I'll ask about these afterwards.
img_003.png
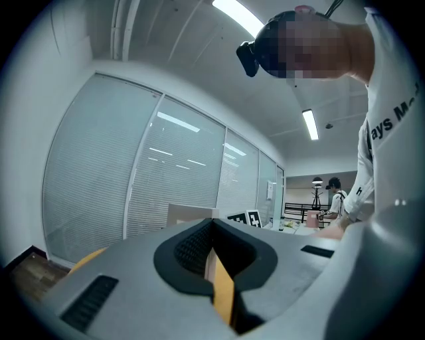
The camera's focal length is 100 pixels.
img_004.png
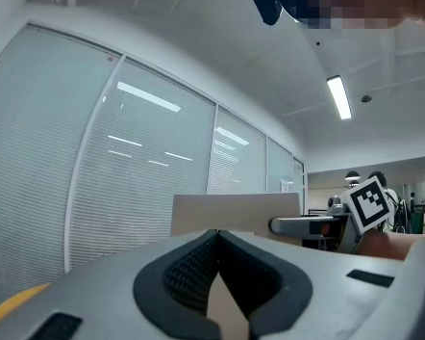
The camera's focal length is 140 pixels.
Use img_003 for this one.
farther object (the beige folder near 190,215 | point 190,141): point 190,141
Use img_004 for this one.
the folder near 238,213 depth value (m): 0.2
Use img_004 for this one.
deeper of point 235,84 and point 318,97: point 318,97
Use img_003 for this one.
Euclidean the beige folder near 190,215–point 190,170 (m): 0.9
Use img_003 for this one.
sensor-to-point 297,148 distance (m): 3.2
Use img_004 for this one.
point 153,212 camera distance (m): 1.1
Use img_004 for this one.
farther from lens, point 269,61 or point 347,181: point 347,181
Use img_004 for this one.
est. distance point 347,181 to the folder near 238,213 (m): 5.1
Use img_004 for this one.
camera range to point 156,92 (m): 1.2
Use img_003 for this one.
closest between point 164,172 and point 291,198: point 164,172
